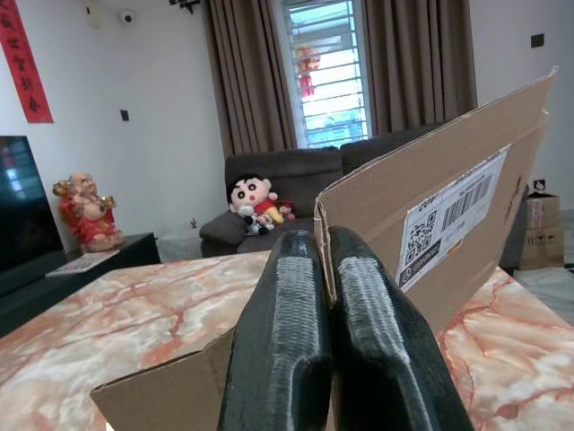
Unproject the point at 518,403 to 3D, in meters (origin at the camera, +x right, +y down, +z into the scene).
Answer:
(0.201, 0.165, 0.320)

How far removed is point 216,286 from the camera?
0.713m

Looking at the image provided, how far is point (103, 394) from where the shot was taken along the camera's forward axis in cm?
12.4

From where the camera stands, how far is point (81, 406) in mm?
417

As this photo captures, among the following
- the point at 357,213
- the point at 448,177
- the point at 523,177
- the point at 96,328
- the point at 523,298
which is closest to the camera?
the point at 357,213

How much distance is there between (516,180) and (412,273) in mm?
127

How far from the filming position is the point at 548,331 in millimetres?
411

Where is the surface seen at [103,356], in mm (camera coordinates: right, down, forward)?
(-269, 202, 522)

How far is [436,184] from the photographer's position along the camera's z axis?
166 millimetres

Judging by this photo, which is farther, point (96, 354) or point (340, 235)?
point (96, 354)

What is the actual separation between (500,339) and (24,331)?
76.7 centimetres

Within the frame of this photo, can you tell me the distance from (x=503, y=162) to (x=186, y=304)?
0.563m

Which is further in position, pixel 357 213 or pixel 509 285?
pixel 509 285

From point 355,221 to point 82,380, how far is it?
1.637 feet

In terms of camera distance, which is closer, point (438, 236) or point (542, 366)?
point (438, 236)

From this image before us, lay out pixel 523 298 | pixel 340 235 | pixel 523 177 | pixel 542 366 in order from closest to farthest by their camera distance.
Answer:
pixel 340 235, pixel 523 177, pixel 542 366, pixel 523 298

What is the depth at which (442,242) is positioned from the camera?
0.198 meters

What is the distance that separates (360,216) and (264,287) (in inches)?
2.62

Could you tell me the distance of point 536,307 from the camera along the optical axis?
18.22 inches

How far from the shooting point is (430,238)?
0.602ft

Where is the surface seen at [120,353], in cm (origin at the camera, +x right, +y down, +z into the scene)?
(-24.3, 19.7, 51.9)

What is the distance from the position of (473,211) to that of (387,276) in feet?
0.560

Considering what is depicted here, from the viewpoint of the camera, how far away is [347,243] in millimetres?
80
